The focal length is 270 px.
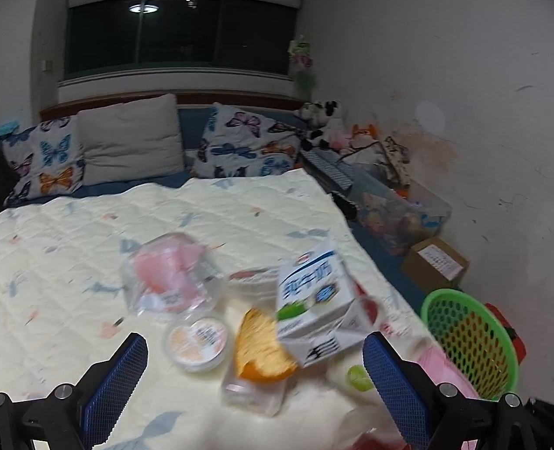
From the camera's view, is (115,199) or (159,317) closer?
(159,317)

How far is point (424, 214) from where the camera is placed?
0.935 metres

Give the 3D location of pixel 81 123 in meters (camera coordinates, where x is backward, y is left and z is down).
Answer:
(-1.161, 1.084, -0.627)

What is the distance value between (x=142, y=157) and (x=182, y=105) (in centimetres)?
51.5

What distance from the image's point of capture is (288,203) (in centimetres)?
55.4

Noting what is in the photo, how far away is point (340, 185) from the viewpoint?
1.383 m

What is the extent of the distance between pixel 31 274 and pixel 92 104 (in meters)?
1.753

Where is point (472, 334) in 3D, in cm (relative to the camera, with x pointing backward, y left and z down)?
(-44.6, -44.4, 22.2)

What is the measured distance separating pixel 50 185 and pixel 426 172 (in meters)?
1.943

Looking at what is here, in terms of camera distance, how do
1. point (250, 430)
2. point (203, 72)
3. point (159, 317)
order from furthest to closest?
point (203, 72) → point (159, 317) → point (250, 430)

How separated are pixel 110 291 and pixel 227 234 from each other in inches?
8.26

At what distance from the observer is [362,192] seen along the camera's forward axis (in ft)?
3.853

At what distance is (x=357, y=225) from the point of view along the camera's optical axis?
120.1cm

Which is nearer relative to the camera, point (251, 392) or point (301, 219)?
point (251, 392)

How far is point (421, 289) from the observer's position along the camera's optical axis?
0.888m

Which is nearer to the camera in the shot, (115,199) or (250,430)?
(250,430)

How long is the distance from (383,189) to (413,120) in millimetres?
493

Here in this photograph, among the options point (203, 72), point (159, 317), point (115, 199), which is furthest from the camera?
point (203, 72)

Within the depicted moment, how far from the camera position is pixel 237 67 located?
213.0 cm

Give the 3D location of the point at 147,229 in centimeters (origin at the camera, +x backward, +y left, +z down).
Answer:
(-41.7, 21.6, 0.3)

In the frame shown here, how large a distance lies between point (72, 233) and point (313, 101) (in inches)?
80.33

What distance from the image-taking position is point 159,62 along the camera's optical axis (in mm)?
1863

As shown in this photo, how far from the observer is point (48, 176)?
3.541 feet
